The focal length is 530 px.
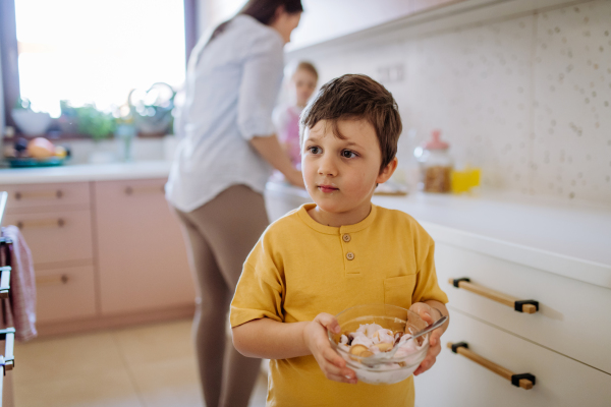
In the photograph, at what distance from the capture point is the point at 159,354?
2439 mm

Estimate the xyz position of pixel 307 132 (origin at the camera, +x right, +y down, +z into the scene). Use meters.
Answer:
(0.00, -0.11, 0.83)

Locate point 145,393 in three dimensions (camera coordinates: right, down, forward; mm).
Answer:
(-622, 736, 2066)

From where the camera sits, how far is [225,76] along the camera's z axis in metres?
1.50

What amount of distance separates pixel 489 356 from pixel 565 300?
0.25 meters

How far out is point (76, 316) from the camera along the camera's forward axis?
8.60ft

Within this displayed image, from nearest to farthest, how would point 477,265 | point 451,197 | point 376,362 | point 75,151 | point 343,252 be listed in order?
1. point 376,362
2. point 343,252
3. point 477,265
4. point 451,197
5. point 75,151

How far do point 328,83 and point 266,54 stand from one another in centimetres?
69

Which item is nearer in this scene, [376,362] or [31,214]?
[376,362]

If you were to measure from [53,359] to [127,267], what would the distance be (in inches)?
21.5

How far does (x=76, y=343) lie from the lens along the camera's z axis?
2.56 m

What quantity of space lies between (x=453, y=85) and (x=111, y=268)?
6.05 ft

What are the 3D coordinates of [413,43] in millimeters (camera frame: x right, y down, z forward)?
(426, -631, 2096)

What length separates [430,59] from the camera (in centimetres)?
203

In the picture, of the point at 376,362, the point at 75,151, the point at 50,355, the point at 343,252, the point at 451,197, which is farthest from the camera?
the point at 75,151

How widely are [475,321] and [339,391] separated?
476 millimetres

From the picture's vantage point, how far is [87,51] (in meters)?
3.26

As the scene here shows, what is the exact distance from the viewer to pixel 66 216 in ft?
8.43

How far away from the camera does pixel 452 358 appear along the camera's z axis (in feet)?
4.08

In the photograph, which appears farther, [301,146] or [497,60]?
[497,60]

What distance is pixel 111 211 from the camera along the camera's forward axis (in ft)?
8.70

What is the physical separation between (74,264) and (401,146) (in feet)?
5.44

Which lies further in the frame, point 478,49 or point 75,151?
point 75,151
